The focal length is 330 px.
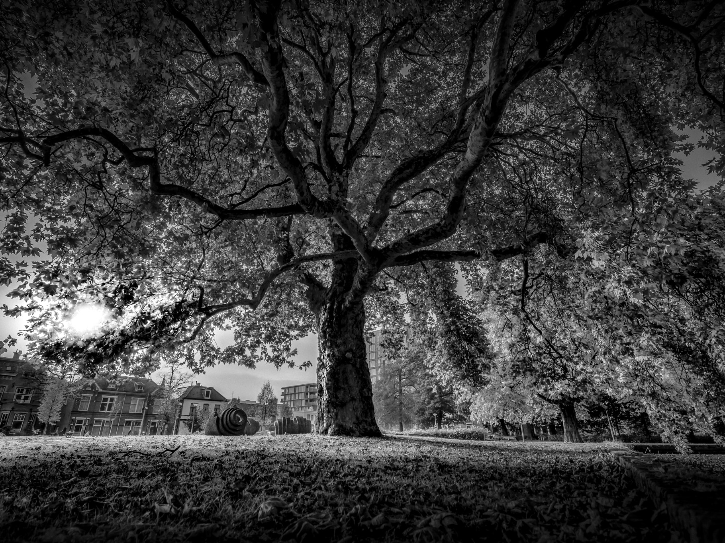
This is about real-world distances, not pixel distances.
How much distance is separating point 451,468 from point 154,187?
7492mm

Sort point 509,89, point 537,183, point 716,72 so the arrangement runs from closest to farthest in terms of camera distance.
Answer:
point 509,89, point 716,72, point 537,183

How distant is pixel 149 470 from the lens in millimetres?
3933

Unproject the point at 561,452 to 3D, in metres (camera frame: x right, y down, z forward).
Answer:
(5.29, 4.82, 8.97)

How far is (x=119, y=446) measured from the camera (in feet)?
21.0

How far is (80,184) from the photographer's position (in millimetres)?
7869

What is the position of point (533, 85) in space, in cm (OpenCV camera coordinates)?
(456, -497, 896)

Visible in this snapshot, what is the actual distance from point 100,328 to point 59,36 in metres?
6.38

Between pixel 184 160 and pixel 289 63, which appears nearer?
pixel 184 160

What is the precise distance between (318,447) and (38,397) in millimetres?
63339

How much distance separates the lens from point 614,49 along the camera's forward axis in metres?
6.35

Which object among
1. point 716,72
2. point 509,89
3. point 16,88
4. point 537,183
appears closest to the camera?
point 509,89

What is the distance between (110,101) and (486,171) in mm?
9956

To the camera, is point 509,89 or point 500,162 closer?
point 509,89

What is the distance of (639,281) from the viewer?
672cm

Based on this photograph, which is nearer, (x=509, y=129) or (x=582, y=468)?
(x=582, y=468)

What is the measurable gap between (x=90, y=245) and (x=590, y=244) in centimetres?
1147

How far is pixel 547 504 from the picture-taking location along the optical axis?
2996 millimetres

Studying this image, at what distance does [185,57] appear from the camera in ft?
28.7

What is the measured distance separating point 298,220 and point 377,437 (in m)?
7.85

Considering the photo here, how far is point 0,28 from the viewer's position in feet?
18.1

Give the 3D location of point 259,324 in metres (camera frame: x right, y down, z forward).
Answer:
(-4.68, 2.42, 15.08)

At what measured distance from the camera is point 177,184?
8309 mm
